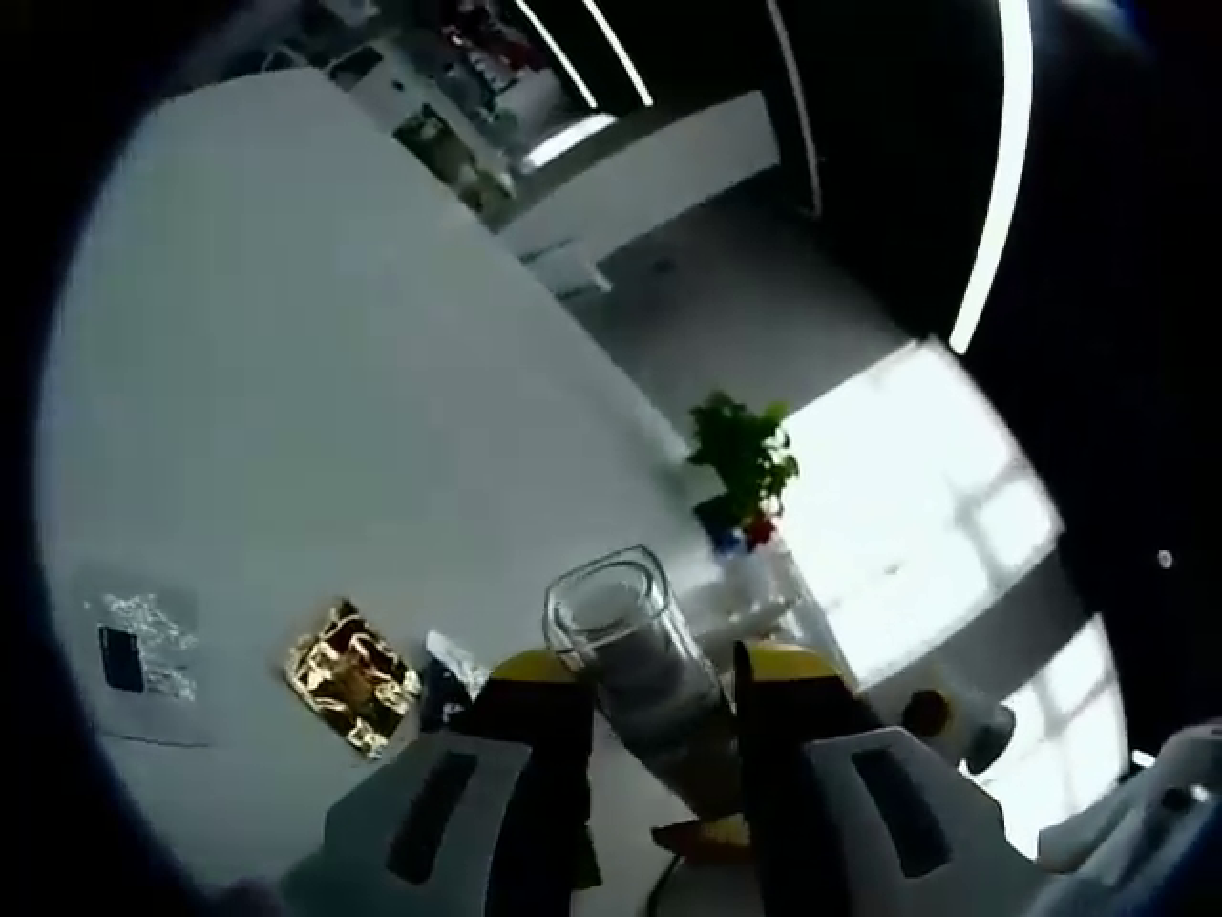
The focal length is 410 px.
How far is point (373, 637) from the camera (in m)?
0.158
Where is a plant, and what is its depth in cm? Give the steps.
Position in the image: (739, 444)
Endpoints: (730, 399), (757, 524)
Span in pixels = sqrt((757 - 730)^2 + (524 - 399)^2) = 128 px
True span ≈ 35.6 cm
Distance = focal length * true span / span in pixels = 410 * 35.6 / 128 = 114.0 cm
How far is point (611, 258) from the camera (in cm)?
317.1
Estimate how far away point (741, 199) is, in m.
2.946
